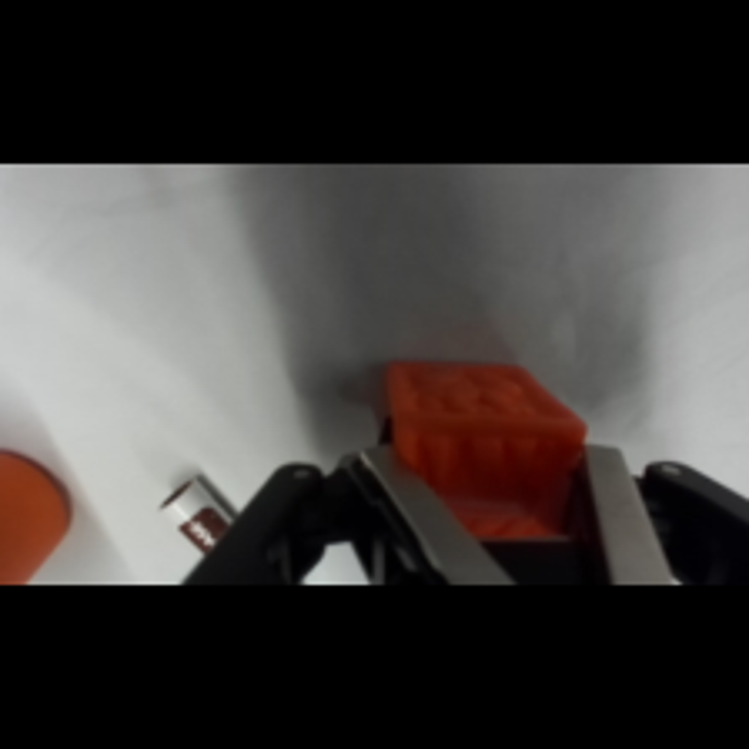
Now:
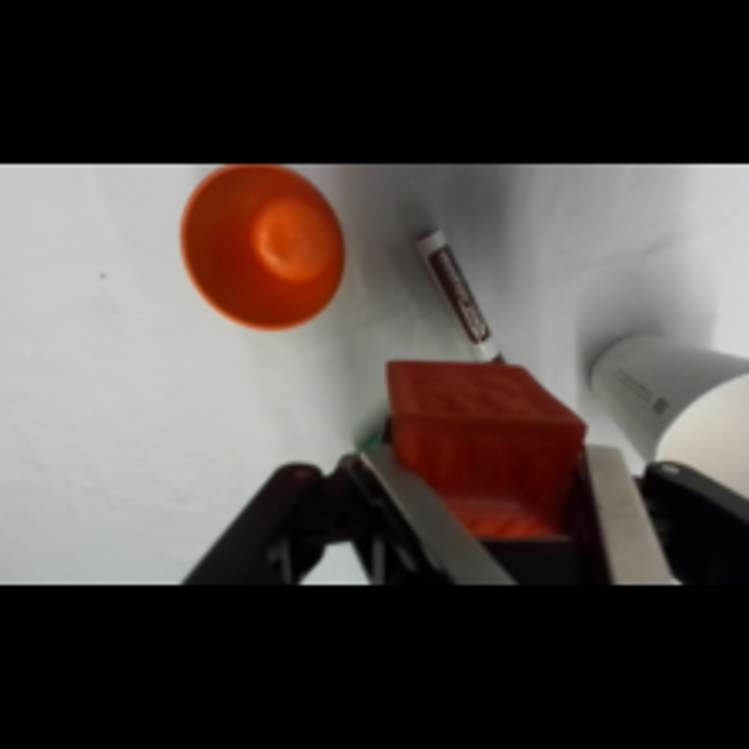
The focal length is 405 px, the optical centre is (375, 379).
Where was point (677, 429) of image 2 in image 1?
out of view
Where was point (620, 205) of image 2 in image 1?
hidden
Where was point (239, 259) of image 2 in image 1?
out of view
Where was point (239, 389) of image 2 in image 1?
out of view
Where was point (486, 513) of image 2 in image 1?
moved
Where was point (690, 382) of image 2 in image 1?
out of view
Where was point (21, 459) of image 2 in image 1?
out of view
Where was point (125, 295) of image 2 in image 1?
out of view
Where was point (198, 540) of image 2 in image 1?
out of view
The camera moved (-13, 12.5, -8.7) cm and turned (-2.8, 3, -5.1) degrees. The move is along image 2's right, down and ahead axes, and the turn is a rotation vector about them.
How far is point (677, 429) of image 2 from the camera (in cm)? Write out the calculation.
Match in image 1: out of view, so can't triangulate
Depth ≈ 20.2 cm
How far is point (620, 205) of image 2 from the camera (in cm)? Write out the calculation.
Match in image 1: hidden, so can't triangulate
Depth ≈ 25.7 cm
